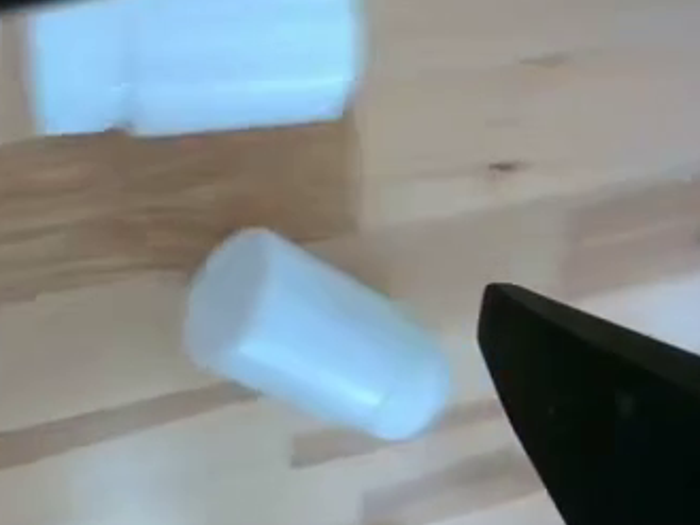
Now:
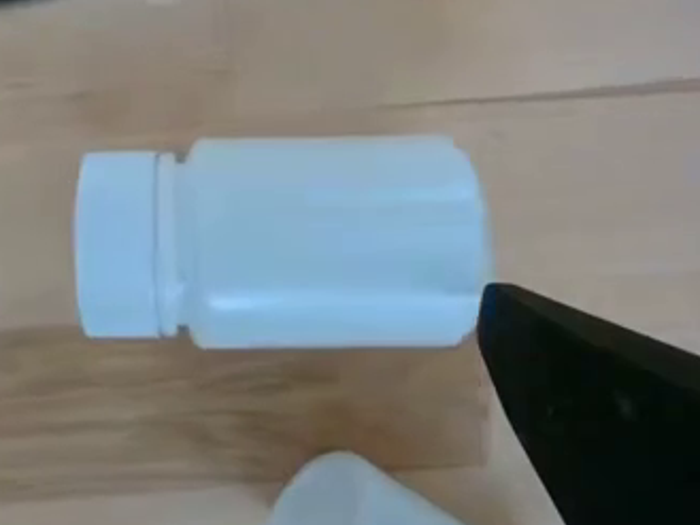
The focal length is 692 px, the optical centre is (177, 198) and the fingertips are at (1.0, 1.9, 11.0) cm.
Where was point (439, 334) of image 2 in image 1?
[318, 108]
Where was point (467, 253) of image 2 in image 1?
[337, 41]
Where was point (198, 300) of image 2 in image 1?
[135, 92]
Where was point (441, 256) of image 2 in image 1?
[319, 48]
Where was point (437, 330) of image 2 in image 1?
[316, 104]
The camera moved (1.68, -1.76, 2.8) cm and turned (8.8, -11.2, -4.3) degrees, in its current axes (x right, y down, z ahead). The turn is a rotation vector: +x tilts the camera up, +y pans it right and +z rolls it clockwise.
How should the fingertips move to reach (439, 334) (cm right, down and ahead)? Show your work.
Match in image 1: (318, 108)
Lens distortion: small
With the camera's turn undone = (318, 108) rotated by (-8.8, 11.2, 4.3) degrees = (468, 229)
Shift in y = 229 - 334 = -105 px
Pixels from centre = 229 - 198 = 31 px
Depth = (focal length * move down - pixels from centre * move ahead) / shift = (692 * (-1.76) - 31 * 2.8) / (-105) = (-1217.92 - 86.8) / (-105) = -1304.72 / (-105) = 12.4 cm
Right of the camera = (x - centre x) * depth / focal length = (439 - 177) * 12.4 / 692 = 4.7 cm
Down from the camera = (y - centre y) * depth / focal length = (334 - 198) * 12.4 / 692 = 2.4 cm
From the fingertips = (right, down, depth) - fingertips = (4.7, 2.4, 12.4) - (1.0, 1.9, 11.0) = (3.7, 0.5, 1.4) cm
Between the fingers? maybe
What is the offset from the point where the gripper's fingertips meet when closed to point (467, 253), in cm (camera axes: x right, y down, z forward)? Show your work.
Match in image 1: (337, 41)
Lens distortion: small
With the camera's turn undone = (337, 41) rotated by (-8.8, 11.2, 4.3) degrees = (491, 161)
Shift in y = 161 - 253 = -92 px
Pixels from centre = 161 - 198 = -37 px
Depth = (focal length * move down - pixels from centre * move ahead) / shift = (692 * (-1.76) - (-37) * 2.8) / (-92) = (-1217.92 - (-103.6)) / (-92) = -1114.32 / (-92) = 12.1 cm
Right of the camera = (x - centre x) * depth / focal length = (467 - 177) * 12.1 / 692 = 5.1 cm
Down from the camera = (y - centre y) * depth / focal length = (253 - 198) * 12.1 / 692 = 1.0 cm
From the fingertips = (right, down, depth) - fingertips = (5.1, 1.0, 12.1) - (1.0, 1.9, 11.0) = (4.1, -0.9, 1.1) cm
Between the fingers? maybe
